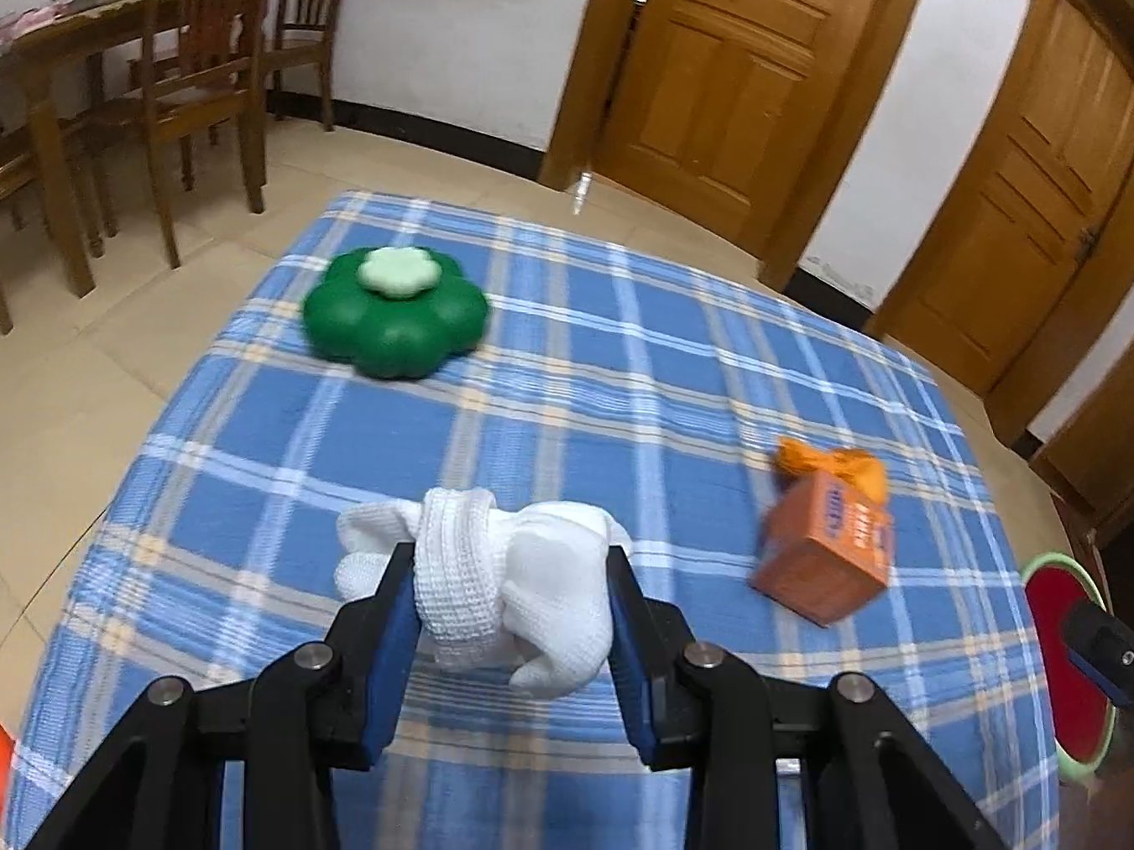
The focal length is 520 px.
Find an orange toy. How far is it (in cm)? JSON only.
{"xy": [855, 466], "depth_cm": 22.6}
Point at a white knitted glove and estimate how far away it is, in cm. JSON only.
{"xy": [505, 584], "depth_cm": 10.3}
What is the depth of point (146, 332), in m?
0.973
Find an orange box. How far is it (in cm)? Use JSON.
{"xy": [827, 550], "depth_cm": 17.2}
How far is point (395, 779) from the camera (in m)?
0.133
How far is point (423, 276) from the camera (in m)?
0.242
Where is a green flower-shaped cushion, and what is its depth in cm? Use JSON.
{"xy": [389, 338], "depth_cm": 22.9}
